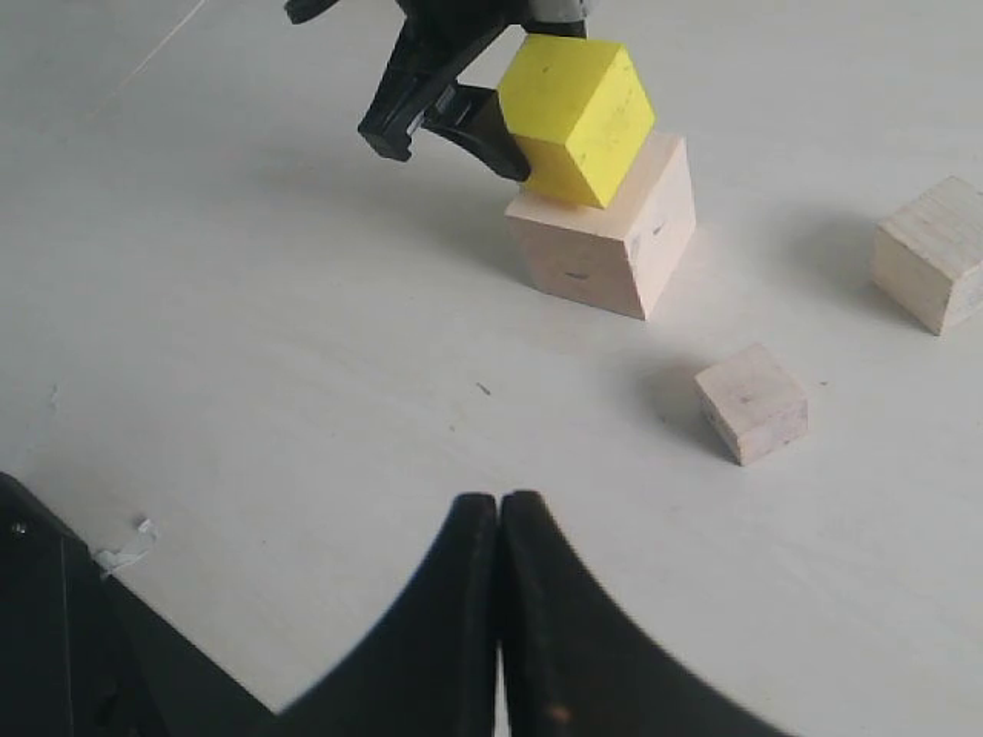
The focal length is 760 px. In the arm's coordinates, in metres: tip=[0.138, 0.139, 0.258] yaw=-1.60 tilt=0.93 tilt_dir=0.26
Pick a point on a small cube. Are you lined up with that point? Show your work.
Small cube: pixel (753, 403)
Where the gripper would land, going straight down: (697, 702)
Offset right in the image ≈ 0.046 m
Offset up in the image ≈ 0.131 m
Image right, in the arm's axes = (cos(yaw), sin(yaw)) = (cos(-1.60), sin(-1.60)) = (-0.029, -1.000)
Image up, in the arm's axes = (-sin(yaw), cos(yaw)) = (1.000, -0.029)
Move = offset right * image right + offset up * image up = 0.046 * (-0.029, -1.000) + 0.131 * (1.000, -0.029) = (0.130, -0.050) m
New position = tip + move = (0.138, 0.139) + (0.130, -0.050) = (0.268, 0.089) m
Length of the move = sqrt(0.130^2 + (-0.050)^2) = 0.139 m
Lined up (within 0.02 m)? 0.139 >= 0.02, so no
